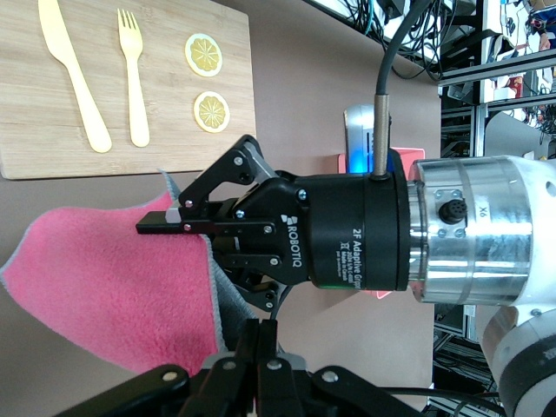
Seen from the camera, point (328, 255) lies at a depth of 22 cm.
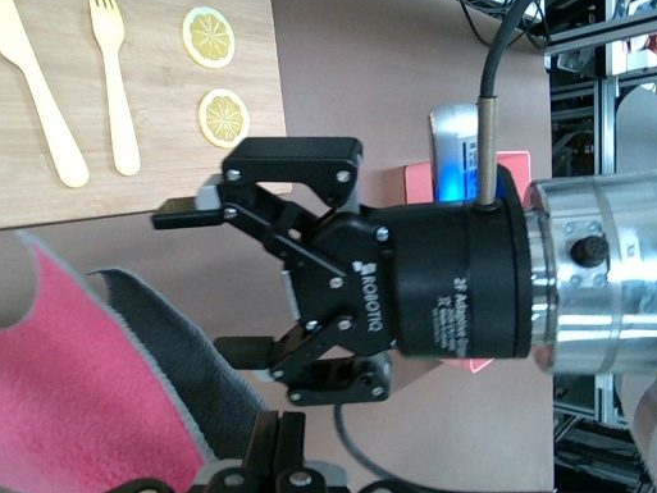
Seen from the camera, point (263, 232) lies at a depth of 25 cm.
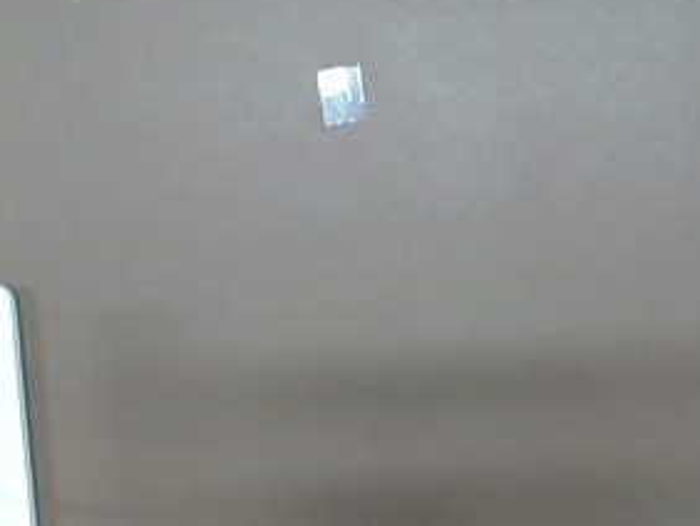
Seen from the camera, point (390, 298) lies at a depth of 56 cm.
